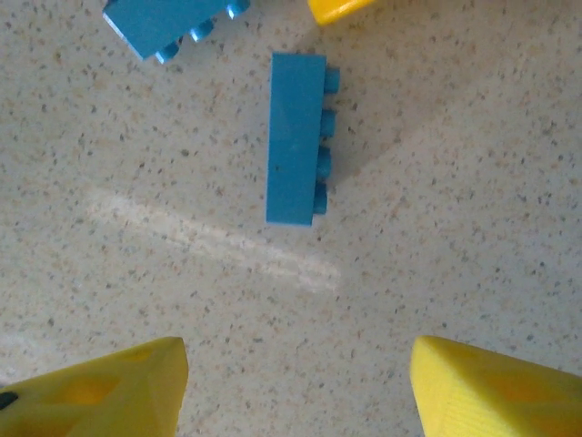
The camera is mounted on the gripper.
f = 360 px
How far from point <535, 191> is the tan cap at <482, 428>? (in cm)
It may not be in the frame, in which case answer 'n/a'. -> n/a
